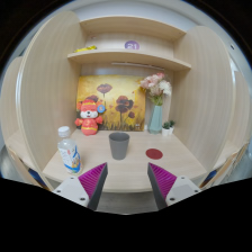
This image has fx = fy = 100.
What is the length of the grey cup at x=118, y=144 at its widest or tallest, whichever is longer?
about 12.2 centimetres
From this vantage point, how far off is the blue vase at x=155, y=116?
about 63.6 centimetres
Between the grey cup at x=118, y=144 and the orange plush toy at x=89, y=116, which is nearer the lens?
the grey cup
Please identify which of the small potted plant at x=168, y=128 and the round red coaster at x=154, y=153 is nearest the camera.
the round red coaster
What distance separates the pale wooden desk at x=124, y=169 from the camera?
about 36.7 centimetres
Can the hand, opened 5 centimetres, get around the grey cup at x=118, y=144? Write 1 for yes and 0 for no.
0
